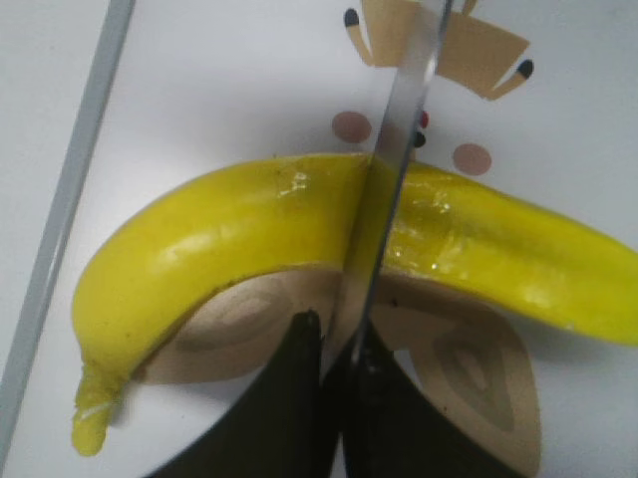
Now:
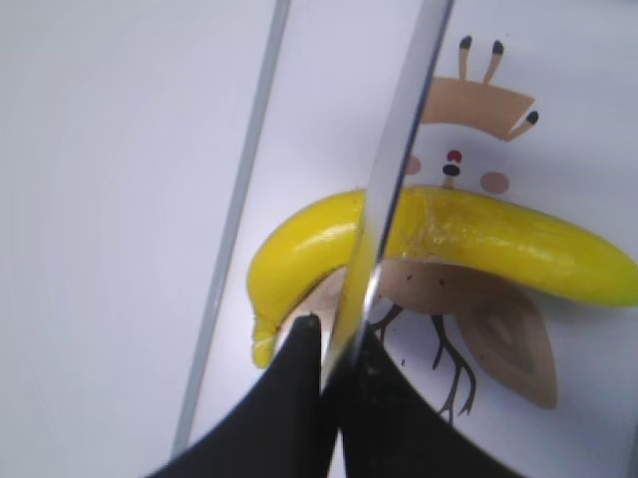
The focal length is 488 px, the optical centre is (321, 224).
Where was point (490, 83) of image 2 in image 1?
[472, 14]
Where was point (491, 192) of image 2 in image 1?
[467, 173]
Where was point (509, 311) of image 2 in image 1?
[485, 345]
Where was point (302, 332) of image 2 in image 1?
on the gripper
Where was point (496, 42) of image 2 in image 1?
out of view
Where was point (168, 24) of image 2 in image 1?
out of view
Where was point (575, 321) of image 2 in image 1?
[569, 357]
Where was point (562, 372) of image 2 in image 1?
[549, 428]
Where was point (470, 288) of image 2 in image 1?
[433, 312]
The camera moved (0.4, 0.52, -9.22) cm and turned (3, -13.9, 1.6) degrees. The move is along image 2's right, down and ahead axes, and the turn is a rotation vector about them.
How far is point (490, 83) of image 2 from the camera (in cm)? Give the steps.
In image 1: (472, 14)
Lens distortion: small
With the camera's turn undone = (472, 14) rotated by (-3, 13.9, -1.6) degrees = (603, 16)
Parallax in x = 603 - 490 = 113 px
Pixels from centre = 603 - 321 = 282 px
Depth = (focal length * move right - pixels from centre * move ahead) / parallax = (488 * 0.4 - 282 * (-9.22)) / 113 = (195.2 - (-2600.04)) / 113 = 2795.24 / 113 = 24.7 cm
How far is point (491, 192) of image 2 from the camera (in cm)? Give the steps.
In image 1: (467, 173)
Lens distortion: small
With the camera's turn undone = (467, 173) rotated by (-3, 13.9, -1.6) degrees = (607, 188)
Parallax in x = 607 - 491 = 116 px
Pixels from centre = 607 - 321 = 286 px
Depth = (focal length * move right - pixels from centre * move ahead) / parallax = (488 * 0.4 - 286 * (-9.22)) / 116 = (195.2 - (-2636.92)) / 116 = 2832.12 / 116 = 24.4 cm
